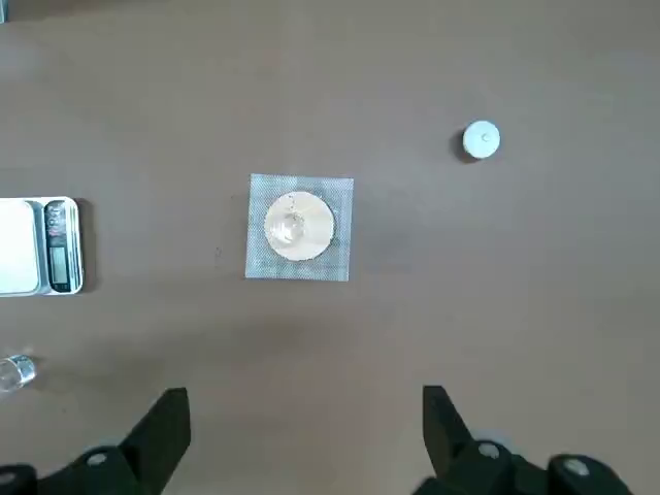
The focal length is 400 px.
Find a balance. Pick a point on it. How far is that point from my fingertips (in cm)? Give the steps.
Where the fingertips would meet: at (309, 389), depth ≈ 15.6 cm
Balance: at (36, 248), depth ≈ 58.5 cm
Forward = object depth - fingertip depth = 58.5 - 15.6 = 42.9 cm
Right of the fingertips ≈ -42.7 cm
Down from the fingertips ≈ -5.6 cm
Total distance = √(forward² + right² + down²) = √(42.9² + (-42.7)² + (-5.6)²) = 60.8 cm
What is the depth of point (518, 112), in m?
0.58
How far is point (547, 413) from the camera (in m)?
0.61
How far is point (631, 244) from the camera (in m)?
0.59
